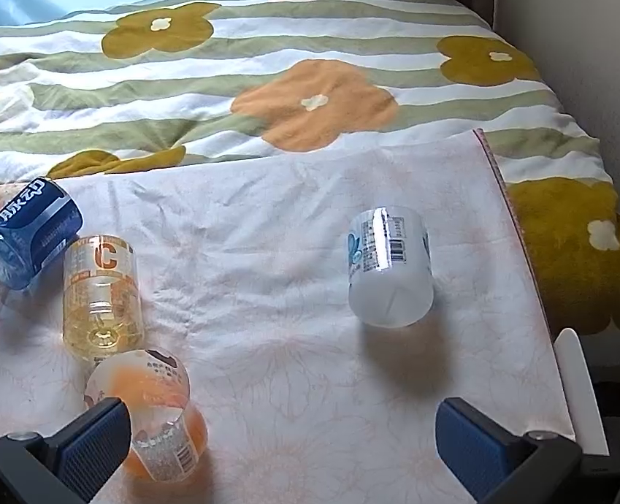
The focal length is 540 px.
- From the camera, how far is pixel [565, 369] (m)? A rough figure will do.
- 0.35 m
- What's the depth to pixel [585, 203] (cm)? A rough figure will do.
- 63 cm
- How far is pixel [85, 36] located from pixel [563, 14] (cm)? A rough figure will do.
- 109 cm
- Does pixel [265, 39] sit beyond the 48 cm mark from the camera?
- Yes
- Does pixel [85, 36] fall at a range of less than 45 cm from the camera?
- No
